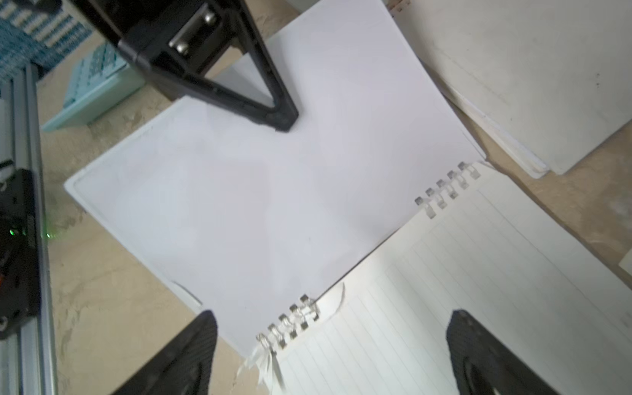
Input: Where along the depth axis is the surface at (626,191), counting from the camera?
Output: 14.7 centimeters.
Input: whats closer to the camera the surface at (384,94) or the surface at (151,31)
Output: The surface at (151,31).
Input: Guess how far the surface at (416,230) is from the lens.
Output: 18.4 centimeters.
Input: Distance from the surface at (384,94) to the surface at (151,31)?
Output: 13.4 centimeters.
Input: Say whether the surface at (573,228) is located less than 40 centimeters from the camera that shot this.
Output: Yes.
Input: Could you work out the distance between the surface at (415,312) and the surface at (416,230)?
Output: 5.2 centimeters.
